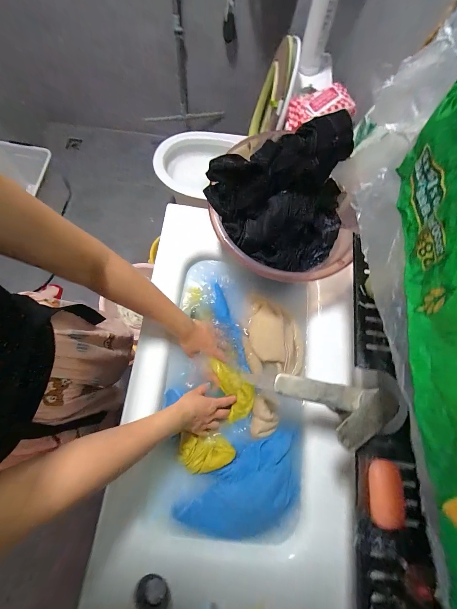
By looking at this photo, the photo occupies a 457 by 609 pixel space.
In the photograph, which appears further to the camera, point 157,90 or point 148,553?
point 157,90

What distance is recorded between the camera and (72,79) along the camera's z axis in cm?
143.2

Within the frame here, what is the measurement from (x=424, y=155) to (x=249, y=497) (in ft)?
1.990

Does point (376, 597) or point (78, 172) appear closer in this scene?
point (376, 597)

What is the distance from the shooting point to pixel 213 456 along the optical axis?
51.3cm

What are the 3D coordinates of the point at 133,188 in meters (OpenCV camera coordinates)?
(-0.574, -0.701, 1.546)

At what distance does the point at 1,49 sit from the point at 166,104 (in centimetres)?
85.6

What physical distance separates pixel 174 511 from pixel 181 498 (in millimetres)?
23

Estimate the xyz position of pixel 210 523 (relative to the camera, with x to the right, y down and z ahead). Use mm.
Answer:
(-34, 420, 489)

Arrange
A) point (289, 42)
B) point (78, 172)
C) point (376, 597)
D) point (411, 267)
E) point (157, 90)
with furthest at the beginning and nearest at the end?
point (78, 172) → point (157, 90) → point (289, 42) → point (376, 597) → point (411, 267)

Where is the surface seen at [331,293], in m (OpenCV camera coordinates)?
(0.245, -0.025, 0.606)

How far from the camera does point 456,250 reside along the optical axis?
0.210m

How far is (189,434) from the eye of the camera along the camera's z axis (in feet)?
1.742

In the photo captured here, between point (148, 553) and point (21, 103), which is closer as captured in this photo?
point (148, 553)

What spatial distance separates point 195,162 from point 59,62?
0.987 metres

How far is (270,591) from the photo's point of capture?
451mm

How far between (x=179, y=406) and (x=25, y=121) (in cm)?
199.8

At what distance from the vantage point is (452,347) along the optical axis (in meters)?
0.202

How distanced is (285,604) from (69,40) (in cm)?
221.1

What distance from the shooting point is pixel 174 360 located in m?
0.568

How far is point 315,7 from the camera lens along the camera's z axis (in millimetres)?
779

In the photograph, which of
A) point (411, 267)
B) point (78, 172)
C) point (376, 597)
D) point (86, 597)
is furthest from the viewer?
point (78, 172)

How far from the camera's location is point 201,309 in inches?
23.96
